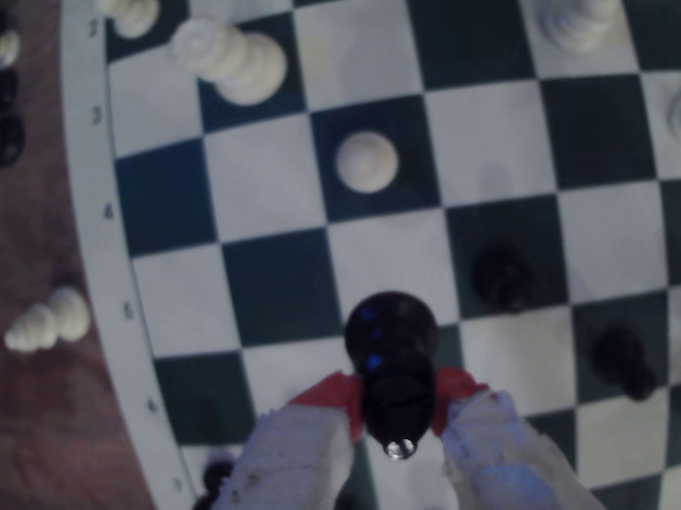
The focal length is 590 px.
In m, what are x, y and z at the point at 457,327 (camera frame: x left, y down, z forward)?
(-0.037, 0.023, 0.183)

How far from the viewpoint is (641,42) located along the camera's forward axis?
161mm

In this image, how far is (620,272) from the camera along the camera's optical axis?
0.568 ft

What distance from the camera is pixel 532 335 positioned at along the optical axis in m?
0.180

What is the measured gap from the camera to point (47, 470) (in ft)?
0.720

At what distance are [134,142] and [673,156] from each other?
0.609 feet

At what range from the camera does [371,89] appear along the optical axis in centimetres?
17.7

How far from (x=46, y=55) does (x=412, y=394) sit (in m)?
0.191

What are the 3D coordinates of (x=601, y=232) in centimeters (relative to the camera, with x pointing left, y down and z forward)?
(-8.3, -0.8, 17.2)

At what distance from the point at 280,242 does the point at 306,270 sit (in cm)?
1.2

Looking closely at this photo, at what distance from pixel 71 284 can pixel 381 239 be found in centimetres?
12.0

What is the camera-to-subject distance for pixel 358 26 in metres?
0.175

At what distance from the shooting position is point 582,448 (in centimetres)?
18.3

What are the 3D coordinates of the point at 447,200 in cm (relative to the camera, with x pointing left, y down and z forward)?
(-3.3, -1.7, 17.8)

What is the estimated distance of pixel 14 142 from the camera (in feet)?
0.639

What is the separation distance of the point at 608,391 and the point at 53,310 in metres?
0.201

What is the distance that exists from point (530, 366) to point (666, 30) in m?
0.128

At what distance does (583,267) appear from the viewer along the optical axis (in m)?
0.175
